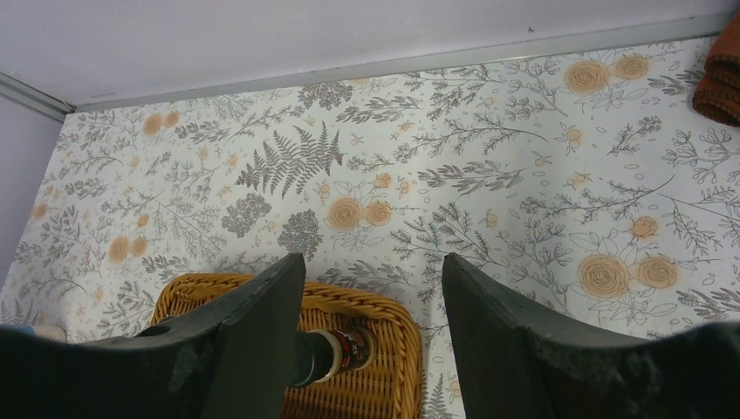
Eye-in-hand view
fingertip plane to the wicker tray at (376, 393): 1.7 cm.
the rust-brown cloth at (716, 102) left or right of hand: Right.
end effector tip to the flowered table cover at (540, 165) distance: 28.7 cm.
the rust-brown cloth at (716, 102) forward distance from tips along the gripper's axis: 19.3 cm.
